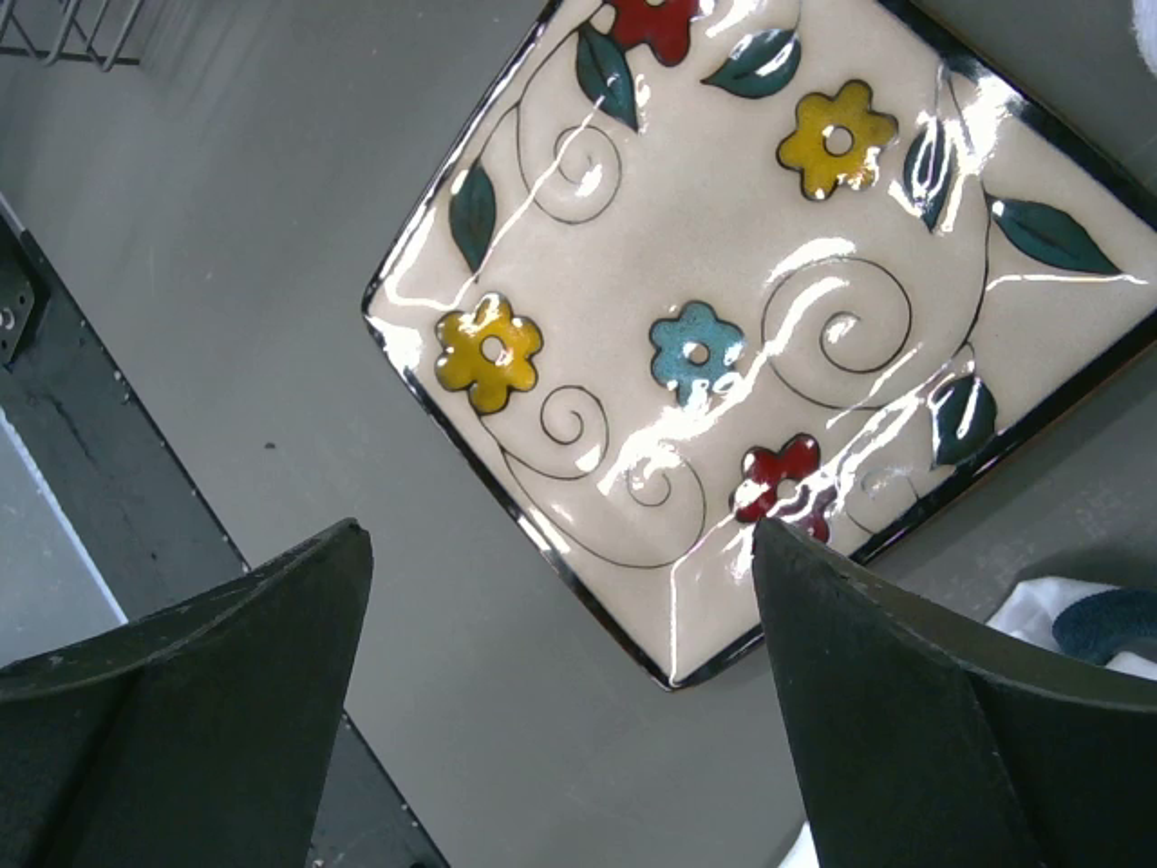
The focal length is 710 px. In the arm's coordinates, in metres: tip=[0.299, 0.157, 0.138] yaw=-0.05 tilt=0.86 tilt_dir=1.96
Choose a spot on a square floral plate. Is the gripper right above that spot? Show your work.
Square floral plate: at (745, 261)
Spot straight below the gripper: (706, 465)
Gap right in the image: about 0.012 m
Gap up in the image: about 0.070 m
Image right, in the arm's axes = (cos(yaw), sin(yaw)) = (cos(-0.05), sin(-0.05)) = (0.999, -0.050)
Image up, in the arm's axes = (-sin(yaw), cos(yaw)) = (0.050, 0.999)
Move = gap right * image right + gap up * image up = 0.012 * (0.999, -0.050) + 0.070 * (0.050, 0.999) = (0.015, 0.069) m
Goal = tip + move = (0.299, 0.157) + (0.015, 0.069) = (0.314, 0.226) m
Distance to move = sqrt(0.015^2 + 0.069^2) = 0.071 m
Lined up (within 0.02 m)? 0.071 >= 0.02, so no
